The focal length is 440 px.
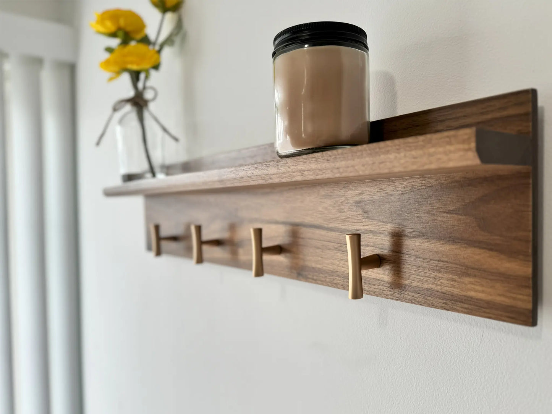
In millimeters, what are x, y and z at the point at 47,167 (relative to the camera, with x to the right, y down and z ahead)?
(-620, -108, 1190)

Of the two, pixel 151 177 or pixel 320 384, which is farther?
pixel 151 177

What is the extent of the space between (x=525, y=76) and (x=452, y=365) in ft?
0.80

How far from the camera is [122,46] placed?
70cm

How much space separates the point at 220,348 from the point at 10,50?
0.90 metres

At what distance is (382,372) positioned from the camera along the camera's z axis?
445 mm

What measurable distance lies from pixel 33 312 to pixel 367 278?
40.6 inches

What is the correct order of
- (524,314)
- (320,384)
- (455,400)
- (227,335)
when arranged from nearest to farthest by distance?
1. (524,314)
2. (455,400)
3. (320,384)
4. (227,335)

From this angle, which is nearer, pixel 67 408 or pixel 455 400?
pixel 455 400

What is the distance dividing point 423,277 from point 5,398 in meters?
1.15

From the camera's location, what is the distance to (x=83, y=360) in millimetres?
1176

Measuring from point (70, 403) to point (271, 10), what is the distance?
113cm

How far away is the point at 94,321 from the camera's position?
112 cm

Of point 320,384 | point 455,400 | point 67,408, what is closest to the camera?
point 455,400

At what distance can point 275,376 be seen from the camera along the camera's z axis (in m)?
0.58

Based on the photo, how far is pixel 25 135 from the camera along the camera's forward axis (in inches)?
44.4

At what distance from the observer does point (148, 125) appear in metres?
0.77

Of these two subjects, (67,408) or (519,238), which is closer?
(519,238)

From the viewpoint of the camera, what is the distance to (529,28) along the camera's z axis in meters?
0.33

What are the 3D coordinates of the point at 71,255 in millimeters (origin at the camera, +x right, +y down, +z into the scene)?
(-552, 132, 1188)

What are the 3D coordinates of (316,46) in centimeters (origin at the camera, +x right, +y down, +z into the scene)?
(3, -13, 36)

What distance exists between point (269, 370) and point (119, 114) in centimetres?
65

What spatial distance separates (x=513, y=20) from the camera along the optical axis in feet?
1.11
